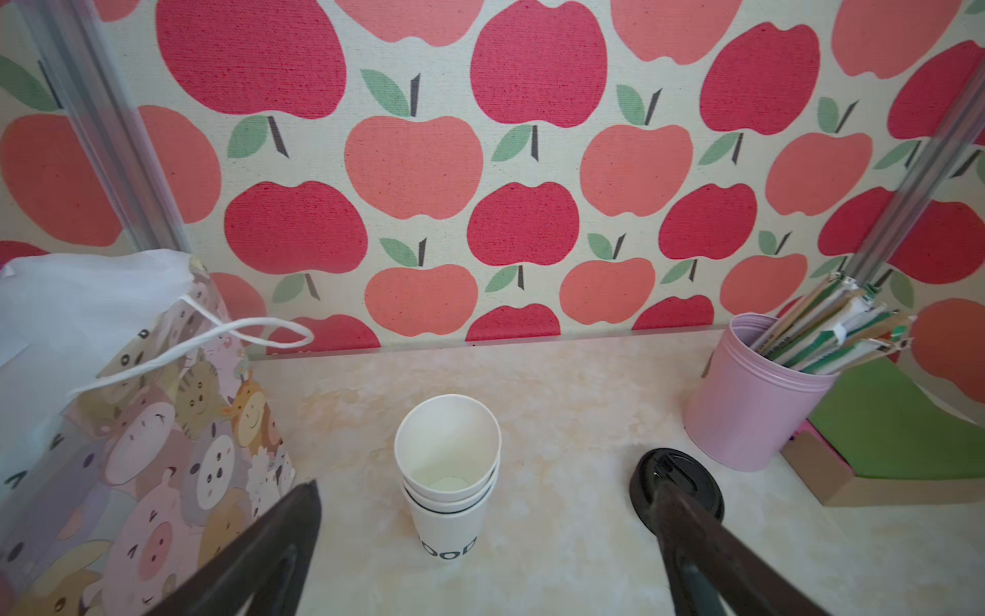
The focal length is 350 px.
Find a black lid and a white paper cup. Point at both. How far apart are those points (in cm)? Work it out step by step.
Black lid: at (665, 463), depth ≈ 39.5 cm
White paper cup: at (449, 439), depth ≈ 32.2 cm
Gap across the image ≈ 24.5 cm
Depth gap = 39.5 - 32.2 = 7.3 cm
Straight-line distance = √(gap across the image² + depth gap²) = √(24.5² + 7.3²) = 25.6 cm
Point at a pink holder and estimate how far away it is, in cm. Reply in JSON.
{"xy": [754, 401], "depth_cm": 38.7}
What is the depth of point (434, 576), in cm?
32.9
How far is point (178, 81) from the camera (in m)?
0.383
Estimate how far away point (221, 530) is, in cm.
26.3
